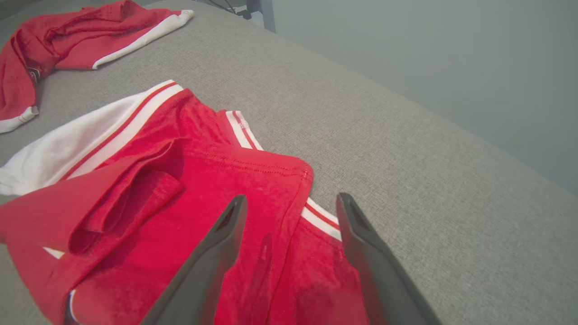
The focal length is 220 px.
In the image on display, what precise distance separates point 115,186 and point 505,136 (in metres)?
0.629

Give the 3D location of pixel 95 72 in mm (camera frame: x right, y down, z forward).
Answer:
(-254, -144, 284)

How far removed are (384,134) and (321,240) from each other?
0.403 ft

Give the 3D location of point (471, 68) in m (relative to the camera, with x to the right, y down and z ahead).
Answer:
(0.341, -0.210, 0.400)

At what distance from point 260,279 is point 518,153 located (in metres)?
0.580

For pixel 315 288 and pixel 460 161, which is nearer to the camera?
pixel 315 288

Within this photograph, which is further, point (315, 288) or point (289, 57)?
point (289, 57)

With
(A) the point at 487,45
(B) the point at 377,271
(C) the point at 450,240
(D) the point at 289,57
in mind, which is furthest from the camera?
(A) the point at 487,45

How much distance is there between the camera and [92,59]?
0.284 m

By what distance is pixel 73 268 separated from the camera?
127mm

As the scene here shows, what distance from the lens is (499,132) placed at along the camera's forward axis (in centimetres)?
43.6

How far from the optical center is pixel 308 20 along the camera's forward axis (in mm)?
599

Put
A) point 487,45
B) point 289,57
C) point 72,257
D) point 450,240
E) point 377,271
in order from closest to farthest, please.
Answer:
point 377,271 < point 72,257 < point 450,240 < point 289,57 < point 487,45

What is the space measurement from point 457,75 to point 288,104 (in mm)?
404

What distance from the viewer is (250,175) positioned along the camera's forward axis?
0.178 metres

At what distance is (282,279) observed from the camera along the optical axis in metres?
0.143

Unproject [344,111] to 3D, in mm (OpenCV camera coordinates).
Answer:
(58, -72, 228)

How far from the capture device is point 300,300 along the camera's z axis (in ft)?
0.444

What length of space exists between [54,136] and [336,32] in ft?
1.992

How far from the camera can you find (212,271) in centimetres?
6.9

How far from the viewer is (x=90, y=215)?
13.1 cm

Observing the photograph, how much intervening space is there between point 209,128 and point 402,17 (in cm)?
46.3

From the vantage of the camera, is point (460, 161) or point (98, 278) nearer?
point (98, 278)
